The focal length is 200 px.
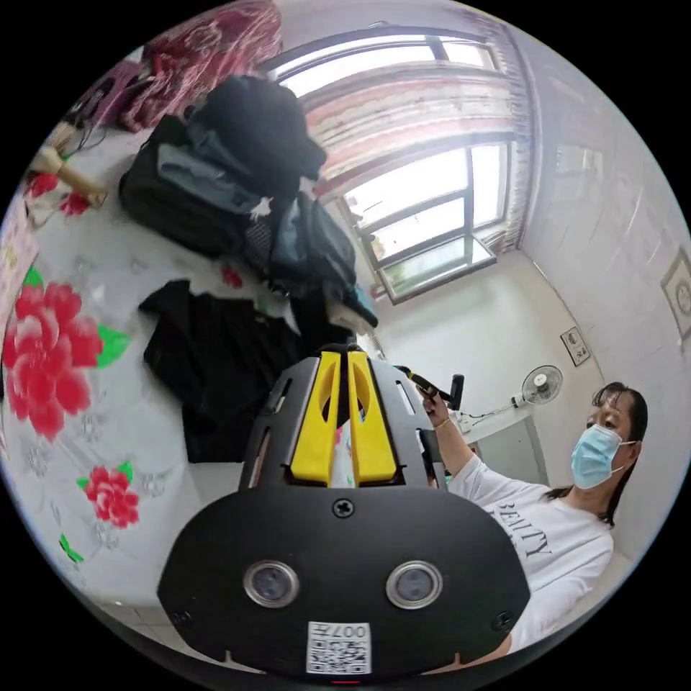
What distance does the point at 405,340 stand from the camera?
2538mm

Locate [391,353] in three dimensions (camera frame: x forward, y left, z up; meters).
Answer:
(2.584, -0.577, -0.017)

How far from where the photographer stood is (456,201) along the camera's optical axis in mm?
1809

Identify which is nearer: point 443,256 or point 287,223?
point 287,223

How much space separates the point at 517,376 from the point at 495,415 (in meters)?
0.530

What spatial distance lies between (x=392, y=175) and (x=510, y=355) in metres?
2.359

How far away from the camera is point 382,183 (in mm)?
1582

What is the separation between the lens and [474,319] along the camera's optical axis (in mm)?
2219

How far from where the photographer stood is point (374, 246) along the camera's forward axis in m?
2.325

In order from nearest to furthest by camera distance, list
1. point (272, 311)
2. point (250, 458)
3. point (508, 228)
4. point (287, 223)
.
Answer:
point (250, 458)
point (287, 223)
point (272, 311)
point (508, 228)

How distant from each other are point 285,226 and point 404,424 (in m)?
0.583

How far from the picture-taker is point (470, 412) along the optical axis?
2018mm

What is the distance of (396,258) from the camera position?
2.449 metres

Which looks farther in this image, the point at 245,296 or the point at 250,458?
the point at 245,296

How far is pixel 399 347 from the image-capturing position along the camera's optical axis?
8.375 ft

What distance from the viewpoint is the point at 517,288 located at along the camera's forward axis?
80.44 inches

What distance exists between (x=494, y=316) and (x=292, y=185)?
2608 mm

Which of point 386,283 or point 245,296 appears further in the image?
point 386,283

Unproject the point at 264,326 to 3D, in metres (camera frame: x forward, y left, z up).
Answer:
(0.565, 0.243, 0.074)

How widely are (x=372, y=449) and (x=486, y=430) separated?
2561 mm

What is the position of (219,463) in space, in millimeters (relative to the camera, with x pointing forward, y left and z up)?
(285, 226, -199)

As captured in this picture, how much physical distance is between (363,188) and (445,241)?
4.246 ft

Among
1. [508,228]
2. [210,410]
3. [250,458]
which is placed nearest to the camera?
[250,458]
